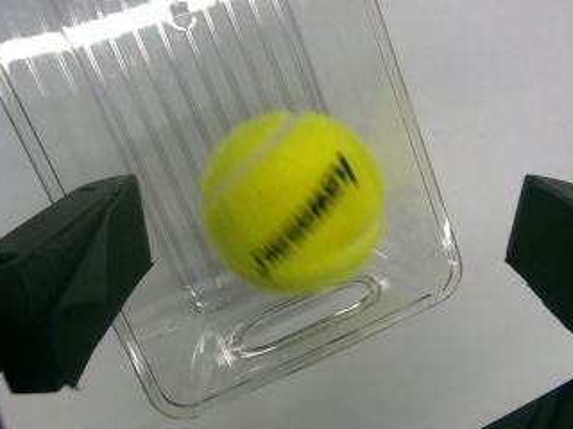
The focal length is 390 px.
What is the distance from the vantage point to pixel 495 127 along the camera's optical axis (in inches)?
7.56

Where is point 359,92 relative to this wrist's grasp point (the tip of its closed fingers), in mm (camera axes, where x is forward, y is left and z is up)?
(73, -22, 53)

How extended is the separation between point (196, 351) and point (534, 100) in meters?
0.211

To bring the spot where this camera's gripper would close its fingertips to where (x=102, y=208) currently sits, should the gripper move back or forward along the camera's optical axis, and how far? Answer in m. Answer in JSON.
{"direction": "back", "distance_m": 0.029}

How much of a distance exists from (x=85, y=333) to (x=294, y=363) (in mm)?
136

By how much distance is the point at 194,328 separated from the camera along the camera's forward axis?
18.2cm

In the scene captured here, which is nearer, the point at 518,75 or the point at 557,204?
the point at 557,204

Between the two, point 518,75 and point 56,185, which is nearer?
point 56,185

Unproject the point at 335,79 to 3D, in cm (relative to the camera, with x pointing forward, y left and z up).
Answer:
(17.8, -2.3, 6.2)

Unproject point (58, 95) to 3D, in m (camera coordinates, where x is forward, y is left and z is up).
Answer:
(0.163, 0.092, 0.048)

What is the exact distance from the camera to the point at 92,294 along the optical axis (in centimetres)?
7.4

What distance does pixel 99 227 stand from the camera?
3.01 inches

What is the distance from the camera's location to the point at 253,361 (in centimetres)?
18.8

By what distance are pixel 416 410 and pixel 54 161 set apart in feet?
0.696

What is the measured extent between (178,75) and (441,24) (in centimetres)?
12.6

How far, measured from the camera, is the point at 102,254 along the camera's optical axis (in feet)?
0.253

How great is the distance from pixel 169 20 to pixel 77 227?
0.127 meters

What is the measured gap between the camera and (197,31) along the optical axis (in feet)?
0.548

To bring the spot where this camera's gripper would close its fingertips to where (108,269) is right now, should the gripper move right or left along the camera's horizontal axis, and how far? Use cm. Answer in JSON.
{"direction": "left", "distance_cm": 4.7}

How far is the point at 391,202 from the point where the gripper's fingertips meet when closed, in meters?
0.091

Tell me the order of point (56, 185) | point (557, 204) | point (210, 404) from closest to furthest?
point (557, 204) → point (56, 185) → point (210, 404)

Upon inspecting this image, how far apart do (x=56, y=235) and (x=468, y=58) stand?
0.631ft

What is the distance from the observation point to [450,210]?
19.4cm

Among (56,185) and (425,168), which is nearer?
(56,185)

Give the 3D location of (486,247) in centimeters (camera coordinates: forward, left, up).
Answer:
(19.9, -10.6, -1.8)

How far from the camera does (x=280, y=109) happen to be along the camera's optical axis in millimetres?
176

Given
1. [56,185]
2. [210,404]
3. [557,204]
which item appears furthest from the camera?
[210,404]
